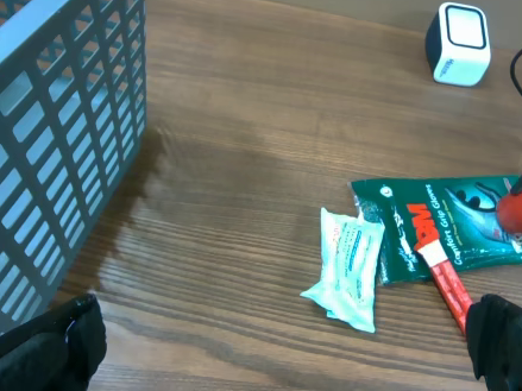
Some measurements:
Tell me the sideways distance I'd have to cover to line up with the basket at [26, 30]. Roughly is fine.
left: 5 inches
From the tips of the fingers, how far forward along the approach axis is the basket at [26, 30]? Roughly is fine.
~5 inches
My hand camera: how far up or down to the basket at [26, 30] from my aim? Roughly is fine.
up: 2 inches
